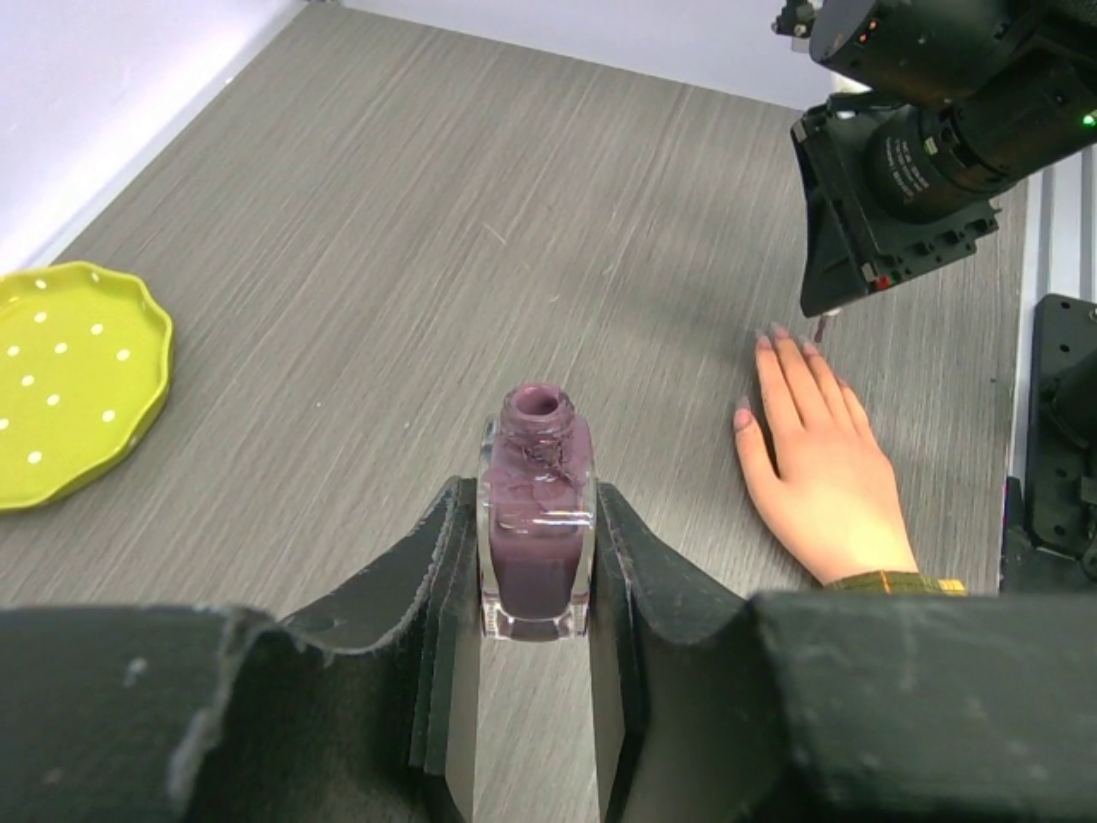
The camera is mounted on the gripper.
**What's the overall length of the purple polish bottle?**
0.05 metres

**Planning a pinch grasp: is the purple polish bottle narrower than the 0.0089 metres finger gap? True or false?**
False

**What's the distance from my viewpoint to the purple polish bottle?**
0.11 metres

